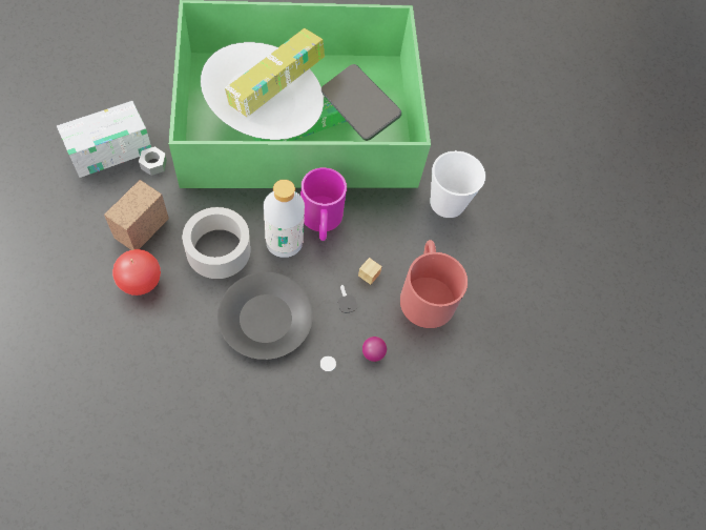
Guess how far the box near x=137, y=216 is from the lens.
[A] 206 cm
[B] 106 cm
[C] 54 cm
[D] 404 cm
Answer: B
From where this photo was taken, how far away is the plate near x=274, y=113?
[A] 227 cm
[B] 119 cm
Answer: B
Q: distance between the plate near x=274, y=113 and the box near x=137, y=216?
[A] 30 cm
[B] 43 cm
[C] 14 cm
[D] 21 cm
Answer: A
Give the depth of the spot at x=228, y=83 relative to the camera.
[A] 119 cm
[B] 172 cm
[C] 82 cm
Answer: A
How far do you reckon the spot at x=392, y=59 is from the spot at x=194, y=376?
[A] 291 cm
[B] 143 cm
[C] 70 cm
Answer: C
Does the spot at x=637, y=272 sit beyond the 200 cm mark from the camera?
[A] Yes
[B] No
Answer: B
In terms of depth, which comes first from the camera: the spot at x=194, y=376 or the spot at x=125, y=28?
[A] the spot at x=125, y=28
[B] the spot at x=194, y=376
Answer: B
